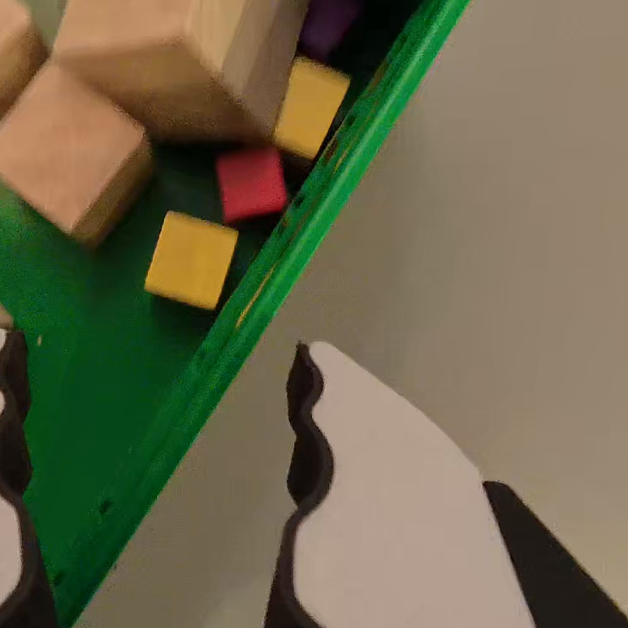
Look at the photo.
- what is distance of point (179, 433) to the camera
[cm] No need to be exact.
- approximately 14 cm
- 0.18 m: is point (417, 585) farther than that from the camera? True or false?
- false
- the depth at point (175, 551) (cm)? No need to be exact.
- approximately 23 cm
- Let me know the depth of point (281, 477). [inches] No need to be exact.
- approximately 10 in
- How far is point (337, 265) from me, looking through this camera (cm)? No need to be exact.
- approximately 25 cm
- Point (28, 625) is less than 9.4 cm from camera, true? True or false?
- true
